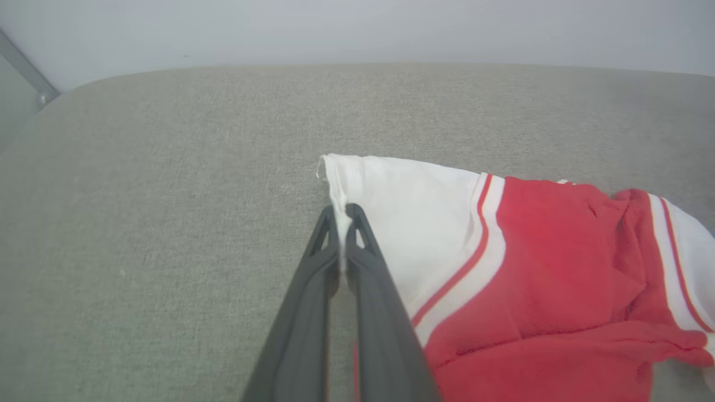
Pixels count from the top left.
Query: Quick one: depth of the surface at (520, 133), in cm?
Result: 26.8
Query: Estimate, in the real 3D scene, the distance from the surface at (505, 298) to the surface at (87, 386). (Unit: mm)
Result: 254
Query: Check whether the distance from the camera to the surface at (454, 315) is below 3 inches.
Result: No.
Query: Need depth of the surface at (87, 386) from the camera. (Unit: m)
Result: 0.147
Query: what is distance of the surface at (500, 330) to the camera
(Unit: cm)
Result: 16.1
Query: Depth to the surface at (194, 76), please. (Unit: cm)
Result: 32.4
